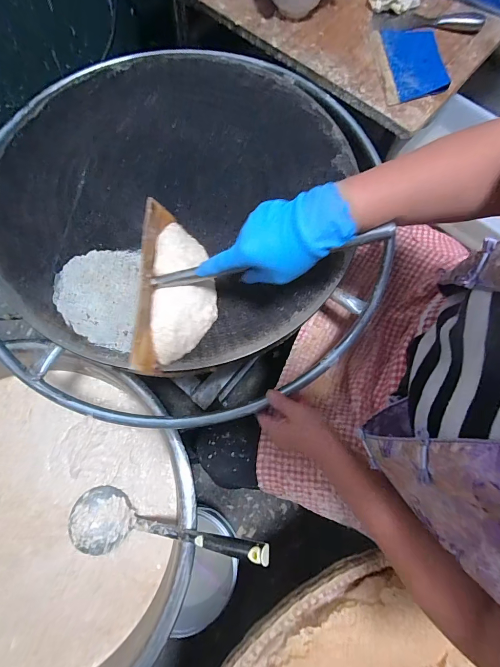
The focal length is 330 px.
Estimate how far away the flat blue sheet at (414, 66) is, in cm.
65.1
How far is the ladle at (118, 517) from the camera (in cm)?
52.6
